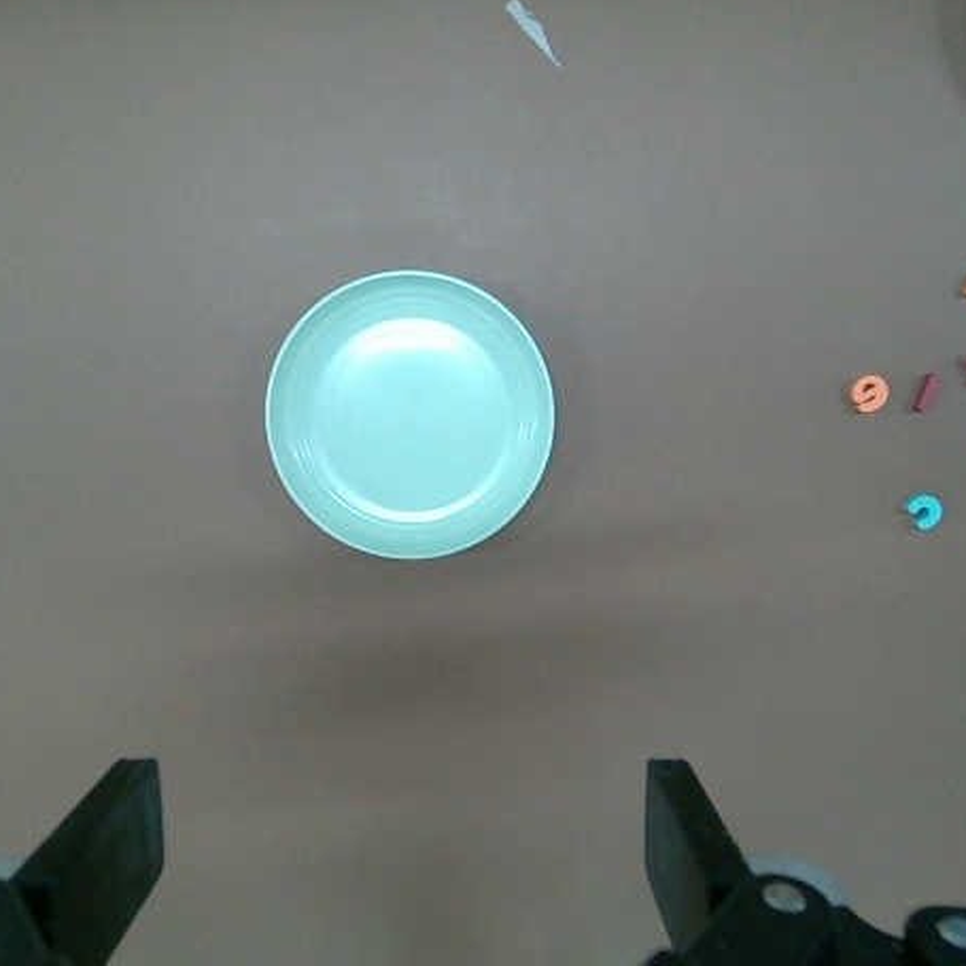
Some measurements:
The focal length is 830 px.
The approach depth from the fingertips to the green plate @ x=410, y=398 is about 42.3 centimetres.
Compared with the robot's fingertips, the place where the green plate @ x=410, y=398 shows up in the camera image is higher.
